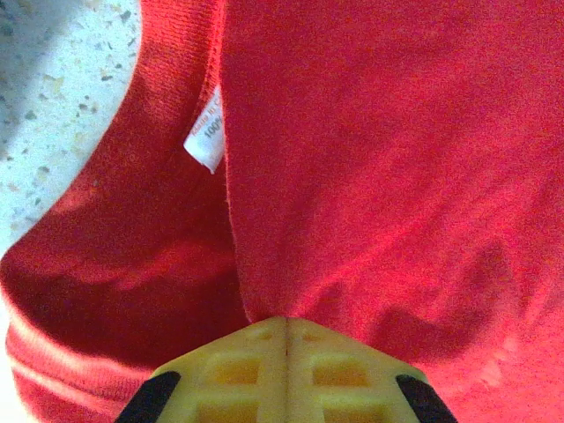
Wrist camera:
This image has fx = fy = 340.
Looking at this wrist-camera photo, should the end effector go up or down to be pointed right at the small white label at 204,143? Up
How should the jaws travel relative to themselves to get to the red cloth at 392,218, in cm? Right 3.9 centimeters, up 1.2 centimeters, forward 4.6 centimeters
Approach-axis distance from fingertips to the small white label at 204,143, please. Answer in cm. About 2.5 centimeters
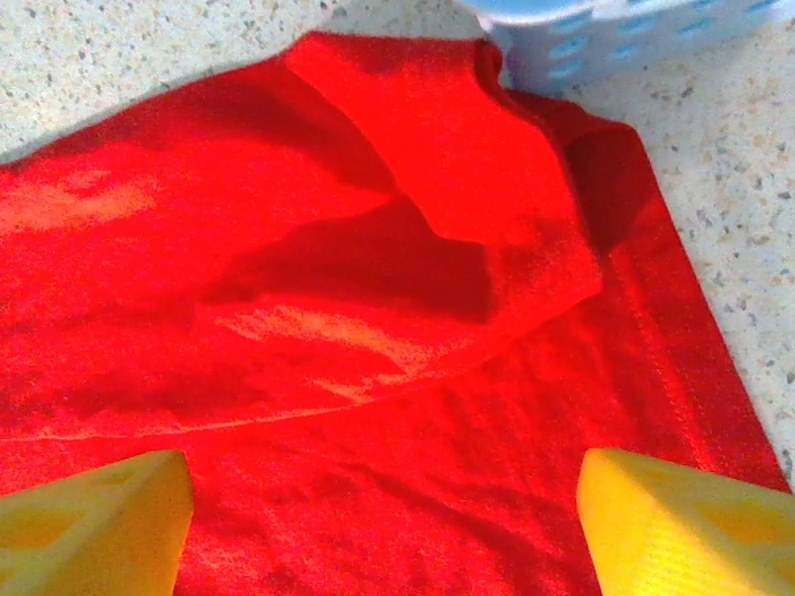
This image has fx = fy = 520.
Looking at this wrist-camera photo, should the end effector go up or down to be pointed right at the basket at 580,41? Up
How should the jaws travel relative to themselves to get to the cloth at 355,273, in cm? Left 0.8 centimeters, up 0.5 centimeters, forward 7.6 centimeters
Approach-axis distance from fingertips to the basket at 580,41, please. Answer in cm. About 6.4 centimeters
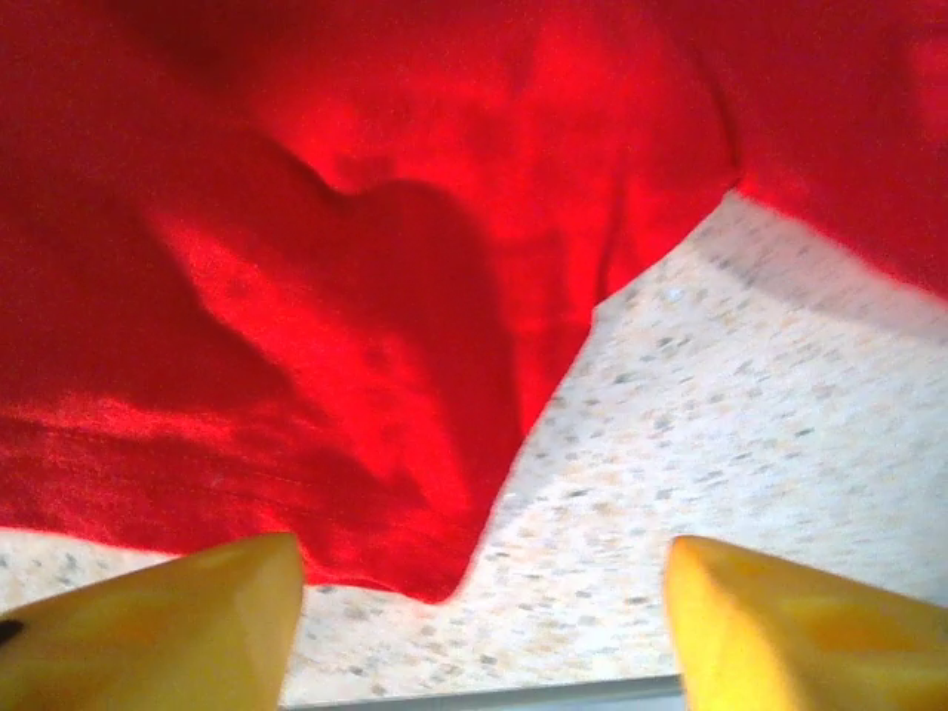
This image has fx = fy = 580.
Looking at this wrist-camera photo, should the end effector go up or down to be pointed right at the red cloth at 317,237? Up
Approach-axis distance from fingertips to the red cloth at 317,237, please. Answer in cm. About 5.2 centimeters
